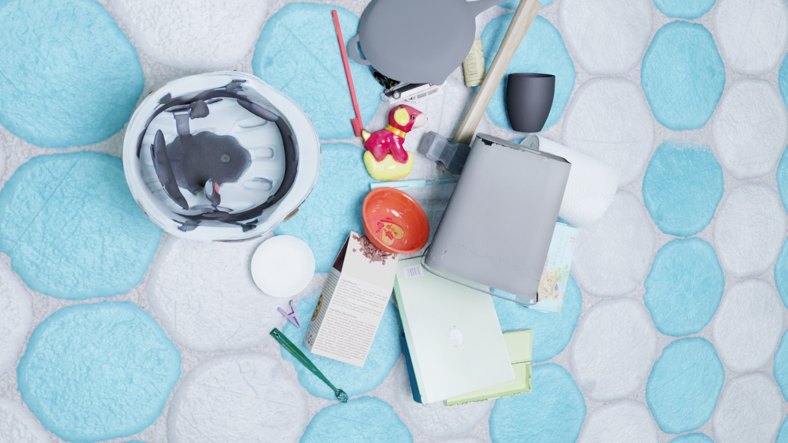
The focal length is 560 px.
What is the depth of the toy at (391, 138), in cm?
96.7
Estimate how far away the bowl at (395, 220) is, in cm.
96.5
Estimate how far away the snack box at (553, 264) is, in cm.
109.5
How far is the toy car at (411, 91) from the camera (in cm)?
98.1
